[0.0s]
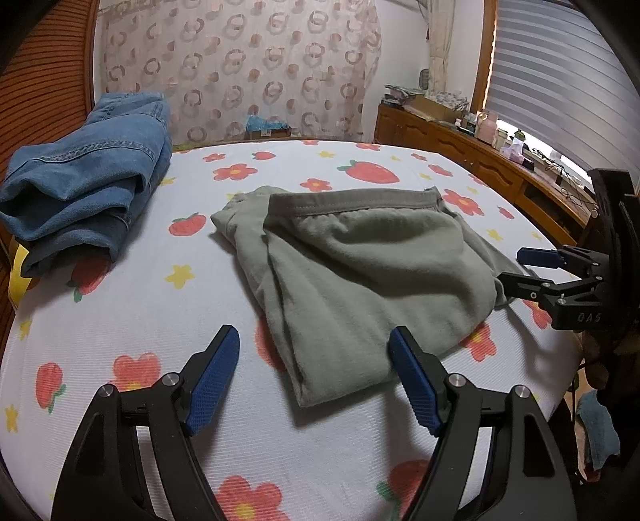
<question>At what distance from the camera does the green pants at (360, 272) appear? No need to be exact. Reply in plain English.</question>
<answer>From the lens, the green pants at (360, 272) are about 127mm away.</answer>
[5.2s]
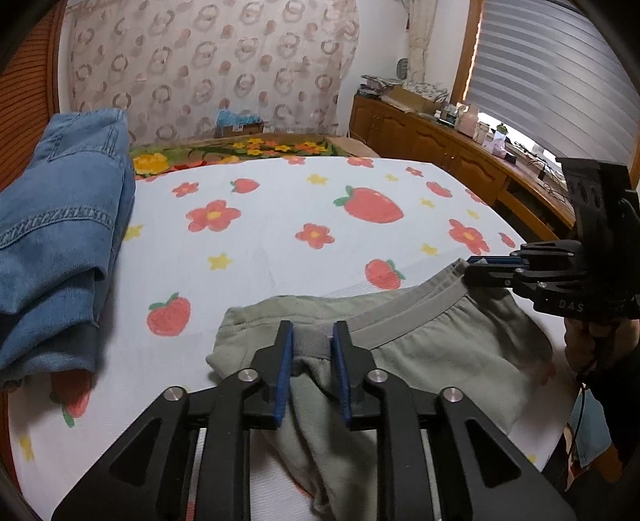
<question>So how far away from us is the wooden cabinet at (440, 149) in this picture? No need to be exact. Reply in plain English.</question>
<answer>The range from the camera to the wooden cabinet at (440, 149) is 1217mm.</answer>
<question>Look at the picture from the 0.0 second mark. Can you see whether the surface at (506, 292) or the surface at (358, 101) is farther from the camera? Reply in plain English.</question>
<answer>Of the surface at (506, 292) and the surface at (358, 101), the one farther from the camera is the surface at (358, 101).</answer>
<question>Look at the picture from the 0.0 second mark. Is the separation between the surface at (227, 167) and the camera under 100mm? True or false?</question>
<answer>false</answer>
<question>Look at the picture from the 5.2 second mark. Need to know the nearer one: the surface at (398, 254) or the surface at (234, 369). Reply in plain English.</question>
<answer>When the surface at (398, 254) and the surface at (234, 369) are compared by distance to the camera, the closer is the surface at (234, 369).</answer>
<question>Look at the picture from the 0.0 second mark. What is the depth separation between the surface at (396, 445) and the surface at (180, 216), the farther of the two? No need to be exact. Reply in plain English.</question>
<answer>Compared with the surface at (396, 445), the surface at (180, 216) is farther from the lens by 106mm.</answer>
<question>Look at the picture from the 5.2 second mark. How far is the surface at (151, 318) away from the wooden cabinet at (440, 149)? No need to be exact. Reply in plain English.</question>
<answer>A straight line from the surface at (151, 318) to the wooden cabinet at (440, 149) would be 1580mm long.</answer>
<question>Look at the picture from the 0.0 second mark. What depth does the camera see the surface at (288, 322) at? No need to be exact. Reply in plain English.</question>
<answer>The photo places the surface at (288, 322) at a depth of 106mm.</answer>
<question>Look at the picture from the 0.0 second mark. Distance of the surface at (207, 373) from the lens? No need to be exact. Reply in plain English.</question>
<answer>The distance between the lens and the surface at (207, 373) is 78mm.</answer>
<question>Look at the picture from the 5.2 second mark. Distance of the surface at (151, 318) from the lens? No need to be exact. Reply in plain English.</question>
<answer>From the lens, the surface at (151, 318) is about 138mm away.</answer>
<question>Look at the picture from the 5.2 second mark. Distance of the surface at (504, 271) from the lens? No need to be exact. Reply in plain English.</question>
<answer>The surface at (504, 271) sits 132mm from the camera.</answer>
